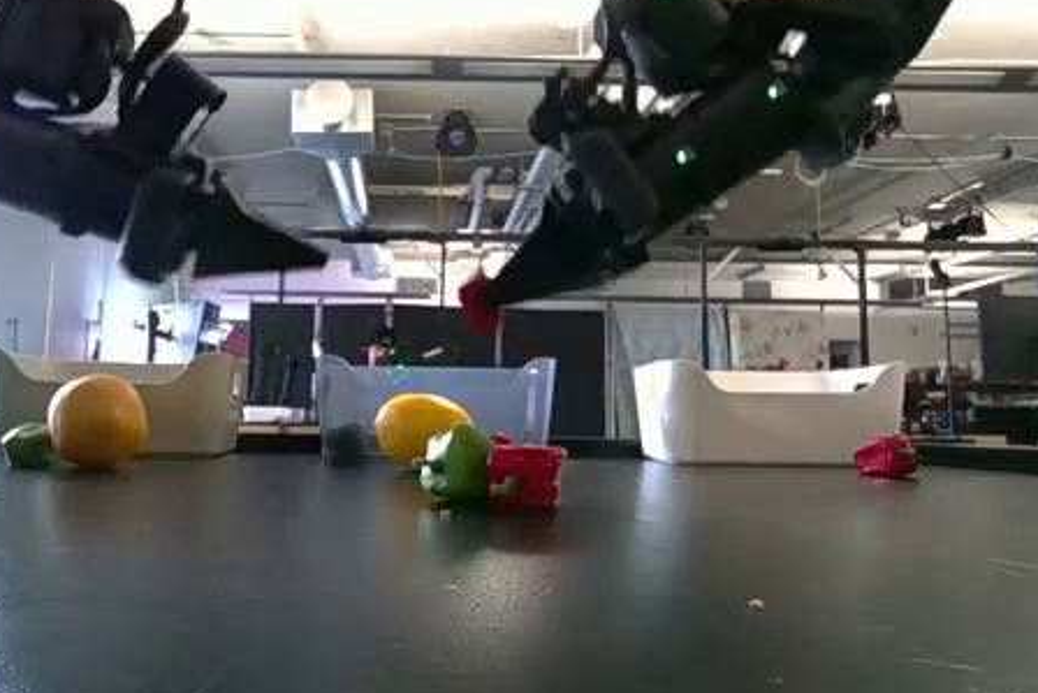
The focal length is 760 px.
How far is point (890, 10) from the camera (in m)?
0.386
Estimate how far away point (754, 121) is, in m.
0.410
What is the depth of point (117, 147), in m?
0.412
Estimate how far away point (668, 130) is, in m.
0.422
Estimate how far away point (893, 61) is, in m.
0.394
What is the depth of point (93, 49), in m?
0.432
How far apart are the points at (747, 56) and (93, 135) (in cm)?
36.6
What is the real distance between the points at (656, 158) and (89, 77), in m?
0.325
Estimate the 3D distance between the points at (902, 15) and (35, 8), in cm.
46.1
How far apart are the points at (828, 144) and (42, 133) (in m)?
0.426
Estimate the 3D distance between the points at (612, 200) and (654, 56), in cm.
13.2
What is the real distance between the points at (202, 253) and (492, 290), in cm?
16.8
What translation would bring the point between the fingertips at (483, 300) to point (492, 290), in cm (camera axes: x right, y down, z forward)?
0.4, -0.5, -1.1
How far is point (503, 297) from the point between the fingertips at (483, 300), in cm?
1.8
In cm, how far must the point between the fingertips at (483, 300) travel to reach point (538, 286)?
3.9
